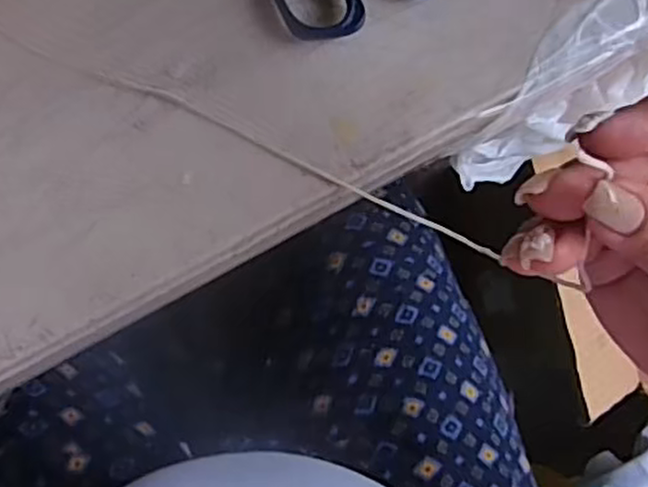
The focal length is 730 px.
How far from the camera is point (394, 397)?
17.04 inches

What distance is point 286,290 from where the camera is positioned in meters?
0.494

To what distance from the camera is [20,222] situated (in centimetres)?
31.2

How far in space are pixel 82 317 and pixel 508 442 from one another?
0.271 metres

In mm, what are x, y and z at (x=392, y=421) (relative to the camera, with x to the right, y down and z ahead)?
(40, 101, 425)

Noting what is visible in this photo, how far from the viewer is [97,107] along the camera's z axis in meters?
0.316

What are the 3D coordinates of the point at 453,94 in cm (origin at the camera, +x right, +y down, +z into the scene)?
(6.0, -6.9, 33.2)

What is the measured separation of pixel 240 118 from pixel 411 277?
200mm

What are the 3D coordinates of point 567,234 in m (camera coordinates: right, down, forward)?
(0.069, -0.003, 0.206)

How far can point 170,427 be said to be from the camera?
0.490m

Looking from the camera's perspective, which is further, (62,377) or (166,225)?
(62,377)

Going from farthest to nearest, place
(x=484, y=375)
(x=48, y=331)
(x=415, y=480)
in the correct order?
(x=484, y=375)
(x=415, y=480)
(x=48, y=331)

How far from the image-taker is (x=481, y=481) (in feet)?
1.384

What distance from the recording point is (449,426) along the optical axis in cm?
42.9

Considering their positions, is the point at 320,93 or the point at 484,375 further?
the point at 484,375

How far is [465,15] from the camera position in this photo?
13.18 inches

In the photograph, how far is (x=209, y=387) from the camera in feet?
1.628

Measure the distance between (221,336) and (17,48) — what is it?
249 millimetres

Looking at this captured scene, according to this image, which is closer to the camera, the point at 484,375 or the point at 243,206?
the point at 243,206

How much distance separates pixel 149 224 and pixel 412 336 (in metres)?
0.202

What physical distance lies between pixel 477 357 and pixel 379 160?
19.9 cm

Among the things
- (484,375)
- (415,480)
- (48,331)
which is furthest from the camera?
(484,375)

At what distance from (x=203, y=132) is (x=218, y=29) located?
4.7 cm
